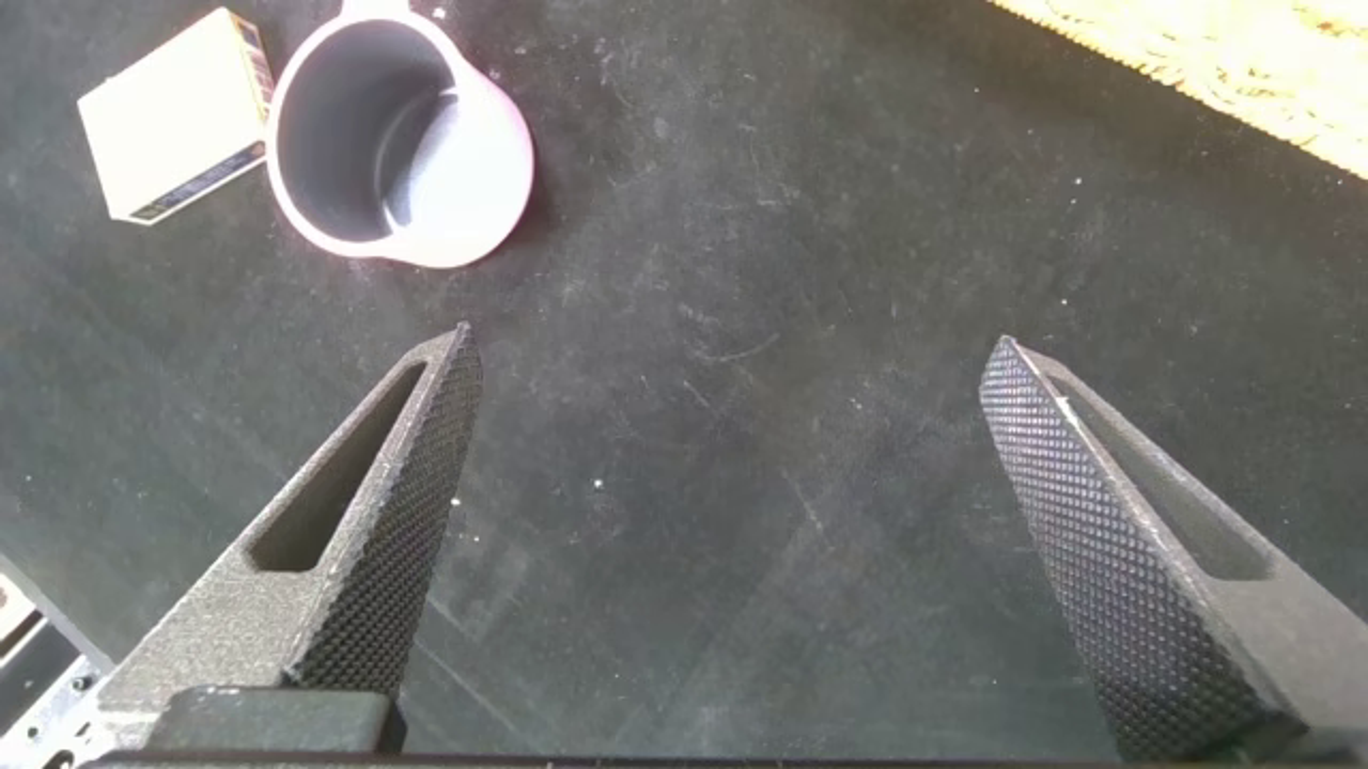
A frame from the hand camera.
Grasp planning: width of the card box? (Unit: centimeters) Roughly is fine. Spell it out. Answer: seven centimetres
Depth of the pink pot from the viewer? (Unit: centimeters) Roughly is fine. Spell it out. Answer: thirty centimetres
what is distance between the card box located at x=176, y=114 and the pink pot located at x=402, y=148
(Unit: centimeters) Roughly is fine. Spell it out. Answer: eleven centimetres
